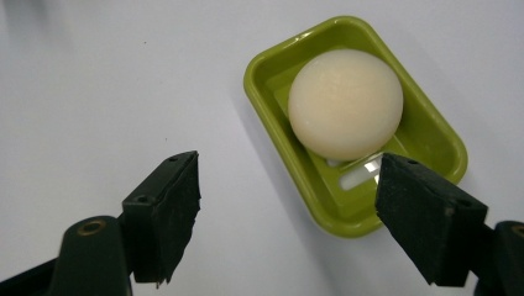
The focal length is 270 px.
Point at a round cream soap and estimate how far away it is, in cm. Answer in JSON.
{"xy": [344, 104], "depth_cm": 14.8}
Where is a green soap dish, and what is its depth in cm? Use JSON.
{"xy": [268, 79], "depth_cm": 19.0}
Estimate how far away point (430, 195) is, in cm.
7.1
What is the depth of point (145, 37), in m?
0.240
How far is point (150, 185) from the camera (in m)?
0.074
